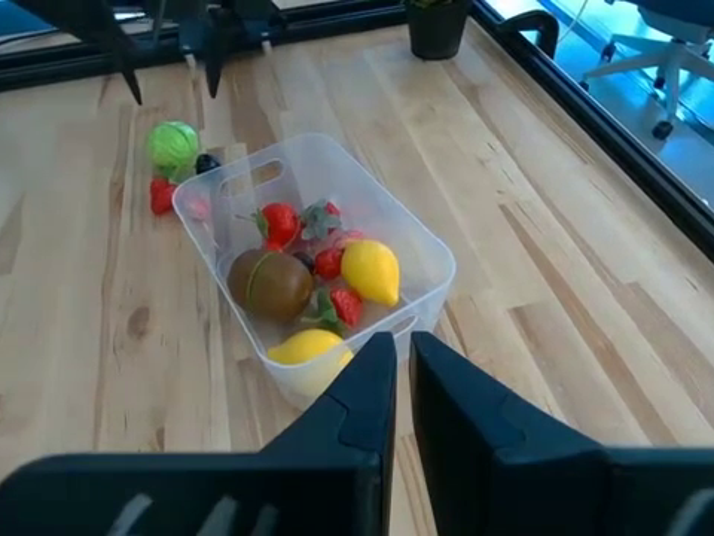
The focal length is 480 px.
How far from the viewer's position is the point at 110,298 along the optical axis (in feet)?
1.353

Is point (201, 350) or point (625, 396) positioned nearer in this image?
point (625, 396)

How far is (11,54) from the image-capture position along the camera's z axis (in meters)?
0.681

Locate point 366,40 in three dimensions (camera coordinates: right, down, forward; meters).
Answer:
(0.014, -0.325, 0.692)

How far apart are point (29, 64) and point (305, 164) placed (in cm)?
51.1

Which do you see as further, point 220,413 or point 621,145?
point 621,145

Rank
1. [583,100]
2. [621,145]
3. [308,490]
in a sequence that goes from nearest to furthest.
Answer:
[308,490] → [621,145] → [583,100]

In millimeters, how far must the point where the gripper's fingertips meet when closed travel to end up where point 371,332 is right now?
163

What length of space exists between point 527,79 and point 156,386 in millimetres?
546

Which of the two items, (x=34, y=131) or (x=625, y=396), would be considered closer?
(x=625, y=396)

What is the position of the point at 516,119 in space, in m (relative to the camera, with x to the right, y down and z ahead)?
(0.182, -0.169, 0.550)

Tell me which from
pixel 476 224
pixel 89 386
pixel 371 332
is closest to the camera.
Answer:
pixel 371 332

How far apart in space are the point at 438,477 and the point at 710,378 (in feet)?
1.162

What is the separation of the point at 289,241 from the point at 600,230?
0.278 m

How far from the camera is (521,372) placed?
13.79 inches

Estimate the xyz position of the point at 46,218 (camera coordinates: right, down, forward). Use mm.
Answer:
(-309, -50, 482)

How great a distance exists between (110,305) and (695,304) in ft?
1.565

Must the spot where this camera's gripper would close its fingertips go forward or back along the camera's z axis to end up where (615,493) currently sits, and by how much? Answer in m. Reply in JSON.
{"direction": "back", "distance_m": 0.074}

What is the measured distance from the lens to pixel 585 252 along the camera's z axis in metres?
0.419

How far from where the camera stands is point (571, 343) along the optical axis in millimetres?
363

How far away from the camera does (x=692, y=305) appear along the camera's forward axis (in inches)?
14.93

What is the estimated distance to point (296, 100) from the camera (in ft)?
1.961

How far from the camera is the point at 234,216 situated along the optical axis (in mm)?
422

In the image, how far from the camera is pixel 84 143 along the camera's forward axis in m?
0.562

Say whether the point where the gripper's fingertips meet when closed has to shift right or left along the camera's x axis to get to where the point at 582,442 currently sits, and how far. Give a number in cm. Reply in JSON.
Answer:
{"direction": "right", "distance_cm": 1.7}

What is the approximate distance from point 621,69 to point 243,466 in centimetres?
248.3

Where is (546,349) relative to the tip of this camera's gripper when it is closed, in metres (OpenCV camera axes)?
(0.131, 0.042, 0.253)
